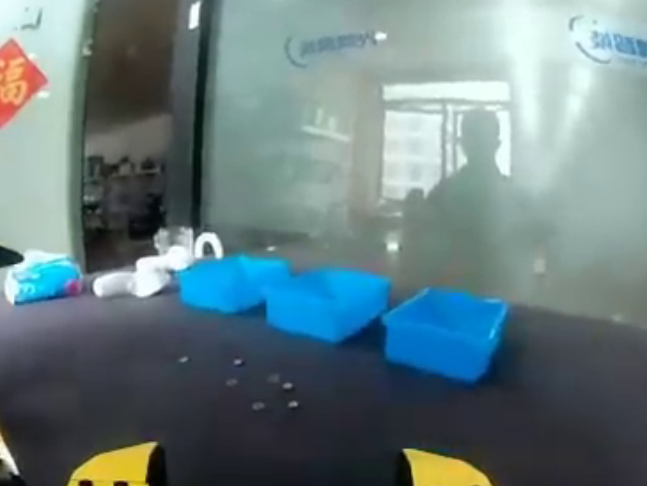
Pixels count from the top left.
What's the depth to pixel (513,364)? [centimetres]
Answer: 38.2
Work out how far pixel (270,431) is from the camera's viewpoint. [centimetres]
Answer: 25.5
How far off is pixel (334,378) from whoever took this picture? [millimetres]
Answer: 347
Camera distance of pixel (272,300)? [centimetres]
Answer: 47.0
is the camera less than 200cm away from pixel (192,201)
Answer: Yes.
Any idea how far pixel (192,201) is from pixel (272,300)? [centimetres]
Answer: 63.3
